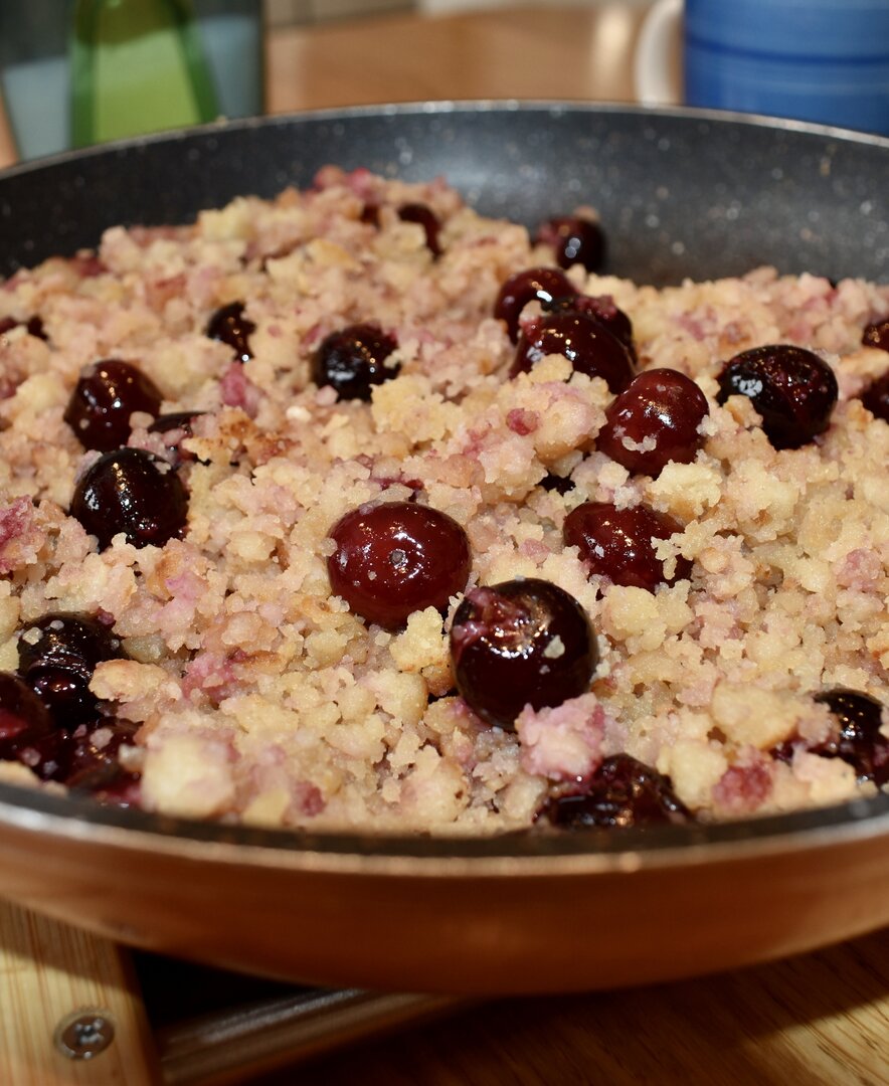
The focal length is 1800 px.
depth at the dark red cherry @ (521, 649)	25 centimetres
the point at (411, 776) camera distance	25 centimetres
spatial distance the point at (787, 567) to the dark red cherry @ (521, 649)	6 centimetres
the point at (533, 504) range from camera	29 centimetres
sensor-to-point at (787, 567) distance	28 centimetres
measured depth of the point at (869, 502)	29 centimetres
